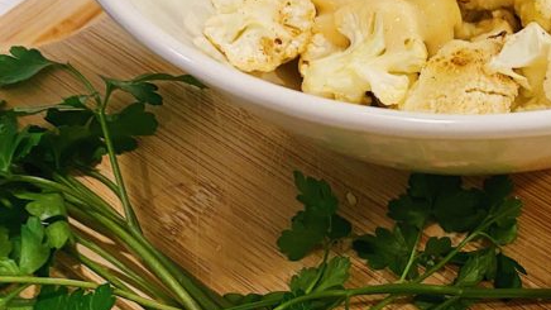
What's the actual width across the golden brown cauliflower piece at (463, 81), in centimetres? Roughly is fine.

3 centimetres

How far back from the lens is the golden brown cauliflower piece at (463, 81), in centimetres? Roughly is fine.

42 centimetres

